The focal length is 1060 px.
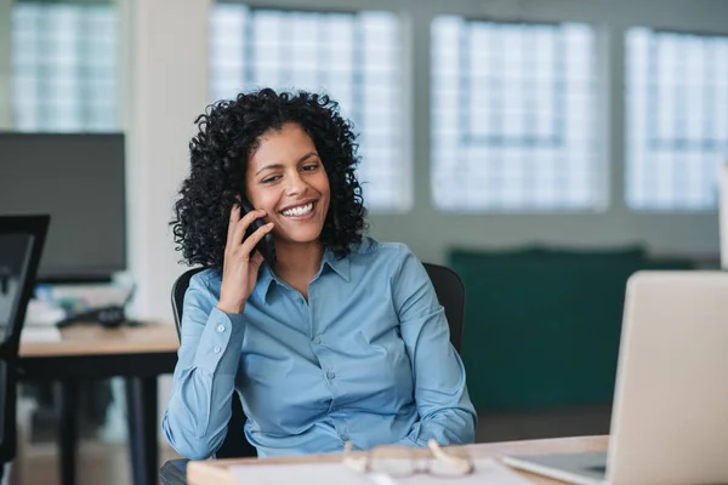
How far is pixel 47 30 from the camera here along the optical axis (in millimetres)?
6133

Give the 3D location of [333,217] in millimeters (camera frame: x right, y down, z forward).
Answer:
(-58, -47, 1980)

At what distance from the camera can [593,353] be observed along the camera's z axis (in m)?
6.82

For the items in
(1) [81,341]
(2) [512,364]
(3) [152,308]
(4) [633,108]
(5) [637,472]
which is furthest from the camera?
(4) [633,108]

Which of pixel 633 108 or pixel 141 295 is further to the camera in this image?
pixel 633 108

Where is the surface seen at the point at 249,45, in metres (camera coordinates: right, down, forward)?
(-0.80, -1.38, 7.42)

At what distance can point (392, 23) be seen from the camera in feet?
24.9

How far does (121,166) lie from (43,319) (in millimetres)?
526

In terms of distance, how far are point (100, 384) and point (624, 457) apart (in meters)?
4.52

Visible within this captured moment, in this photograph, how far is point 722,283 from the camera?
1098 millimetres

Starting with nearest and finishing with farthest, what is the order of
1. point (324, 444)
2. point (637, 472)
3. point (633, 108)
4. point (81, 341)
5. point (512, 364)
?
1. point (637, 472)
2. point (324, 444)
3. point (81, 341)
4. point (512, 364)
5. point (633, 108)

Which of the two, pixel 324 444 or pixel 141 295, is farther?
pixel 141 295

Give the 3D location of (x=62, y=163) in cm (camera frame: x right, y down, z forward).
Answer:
(-93, -24, 326)

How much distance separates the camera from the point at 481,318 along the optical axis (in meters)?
6.55

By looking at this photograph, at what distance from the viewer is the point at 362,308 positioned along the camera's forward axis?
6.23 feet

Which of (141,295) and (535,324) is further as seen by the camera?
(535,324)

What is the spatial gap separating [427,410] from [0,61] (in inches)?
187

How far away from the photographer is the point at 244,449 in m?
1.92

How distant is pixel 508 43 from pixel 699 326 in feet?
23.3

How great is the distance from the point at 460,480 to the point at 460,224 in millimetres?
6544

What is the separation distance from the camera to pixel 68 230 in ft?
10.7

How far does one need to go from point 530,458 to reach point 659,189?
7.30 m

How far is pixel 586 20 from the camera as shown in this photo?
7.99 meters
